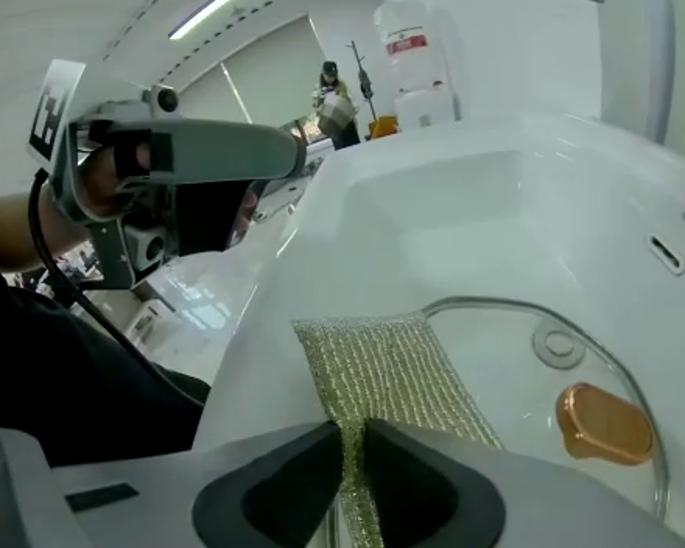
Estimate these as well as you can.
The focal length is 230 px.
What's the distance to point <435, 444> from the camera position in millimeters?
70 millimeters
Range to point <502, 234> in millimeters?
356 millimeters
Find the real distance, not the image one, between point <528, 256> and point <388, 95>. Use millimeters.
3909 millimeters
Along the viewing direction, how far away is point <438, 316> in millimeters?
299 millimeters
